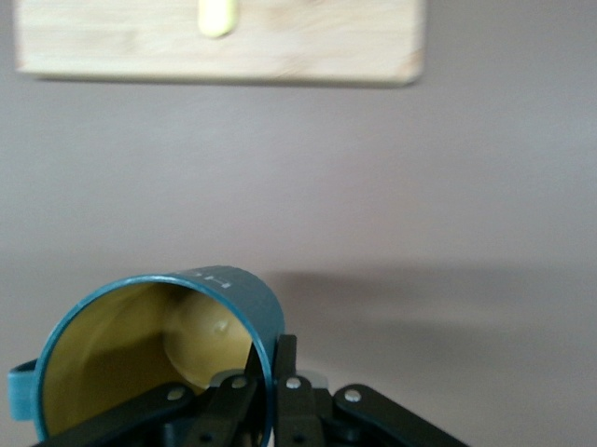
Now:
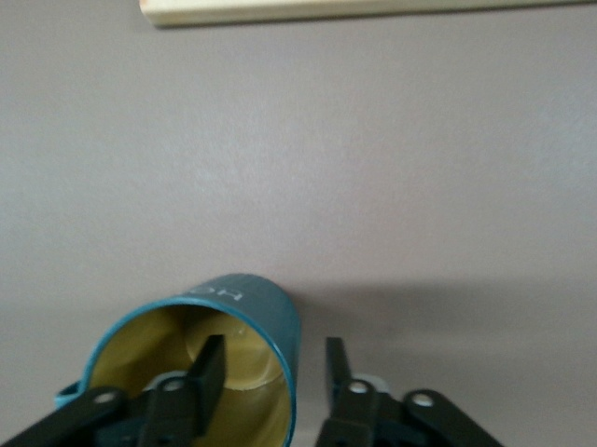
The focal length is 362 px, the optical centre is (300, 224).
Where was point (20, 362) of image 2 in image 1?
out of view
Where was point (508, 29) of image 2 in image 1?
[287, 96]
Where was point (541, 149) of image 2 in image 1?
[303, 187]
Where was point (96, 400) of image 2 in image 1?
on the gripper
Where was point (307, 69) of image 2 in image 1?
[141, 116]
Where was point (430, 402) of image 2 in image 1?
on the gripper
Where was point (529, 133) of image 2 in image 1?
[295, 175]
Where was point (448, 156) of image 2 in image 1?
[236, 188]
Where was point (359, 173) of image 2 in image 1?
[174, 195]
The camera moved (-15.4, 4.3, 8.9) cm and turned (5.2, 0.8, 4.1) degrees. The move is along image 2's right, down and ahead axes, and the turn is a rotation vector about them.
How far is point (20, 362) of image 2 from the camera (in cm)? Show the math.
Match in image 1: out of view, so can't triangulate
Depth ≈ 23.5 cm
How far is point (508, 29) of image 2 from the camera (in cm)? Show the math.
Match in image 1: (287, 96)
Lens distortion: small
Without the rotation = (287, 96) rotated by (-5.2, -0.8, -4.1) degrees = (275, 133)
Shift in x = 275 − 508 = -233 px
Pixels from centre = 275 − 300 = -25 px
Depth = (focal length × move right − pixels from centre × move ahead) ÷ shift = (362 × (-15.4) − (-25) × 8.9) ÷ (-233) = (-5574.8 − (-222.5)) ÷ (-233) = -5352.3 ÷ (-233) = 23.0 cm
